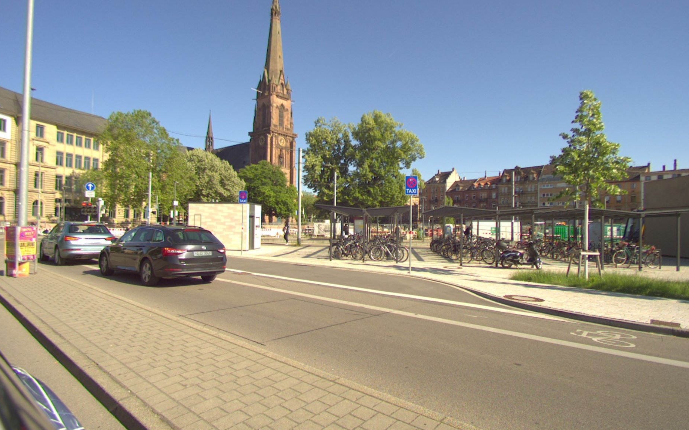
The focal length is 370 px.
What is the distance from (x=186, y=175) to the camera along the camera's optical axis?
65480 mm

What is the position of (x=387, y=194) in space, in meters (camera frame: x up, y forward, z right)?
(3.09, 57.43, 6.69)

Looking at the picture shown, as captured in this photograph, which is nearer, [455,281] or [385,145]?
[455,281]

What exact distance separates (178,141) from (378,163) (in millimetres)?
36127

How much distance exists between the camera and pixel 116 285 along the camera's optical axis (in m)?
8.87

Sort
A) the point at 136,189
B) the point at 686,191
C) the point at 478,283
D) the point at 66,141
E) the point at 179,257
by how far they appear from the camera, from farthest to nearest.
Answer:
1. the point at 66,141
2. the point at 136,189
3. the point at 686,191
4. the point at 478,283
5. the point at 179,257

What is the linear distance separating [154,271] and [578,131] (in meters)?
12.9

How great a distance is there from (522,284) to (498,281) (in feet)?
2.45

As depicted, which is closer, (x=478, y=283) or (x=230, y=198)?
(x=478, y=283)

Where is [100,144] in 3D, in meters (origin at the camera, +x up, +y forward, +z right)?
(11.79, 63.24, -42.15)

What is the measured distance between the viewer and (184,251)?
8663mm

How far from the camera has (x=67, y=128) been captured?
2713 inches

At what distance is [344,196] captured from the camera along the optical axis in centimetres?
5989

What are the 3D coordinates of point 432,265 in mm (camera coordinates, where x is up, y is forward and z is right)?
(-2164, 16425, 3899)

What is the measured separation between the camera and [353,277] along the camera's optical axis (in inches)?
443

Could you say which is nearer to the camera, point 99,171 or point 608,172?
point 608,172

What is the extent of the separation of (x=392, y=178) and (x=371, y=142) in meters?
7.01

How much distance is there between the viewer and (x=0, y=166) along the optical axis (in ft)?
197

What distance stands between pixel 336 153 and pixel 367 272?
59.1 m

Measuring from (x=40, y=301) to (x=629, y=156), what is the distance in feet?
46.9

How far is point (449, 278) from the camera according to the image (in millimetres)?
11537

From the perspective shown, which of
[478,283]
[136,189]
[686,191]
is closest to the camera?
[478,283]

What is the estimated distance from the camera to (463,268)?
608 inches
